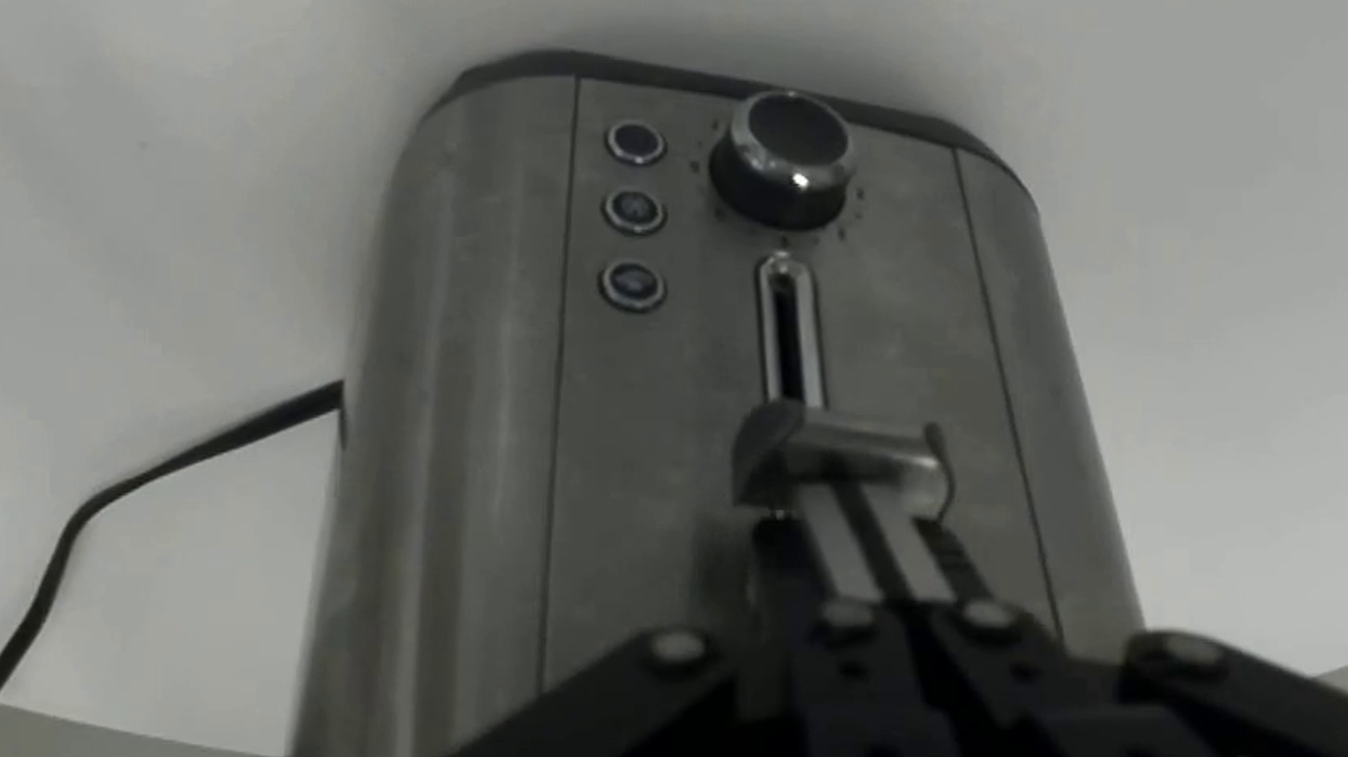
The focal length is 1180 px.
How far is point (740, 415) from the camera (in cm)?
19.8
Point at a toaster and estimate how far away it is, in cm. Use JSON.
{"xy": [452, 386], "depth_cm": 19.8}
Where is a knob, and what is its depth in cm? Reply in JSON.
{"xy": [787, 158], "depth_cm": 22.1}
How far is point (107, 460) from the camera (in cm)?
37.8
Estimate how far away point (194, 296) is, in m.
0.325
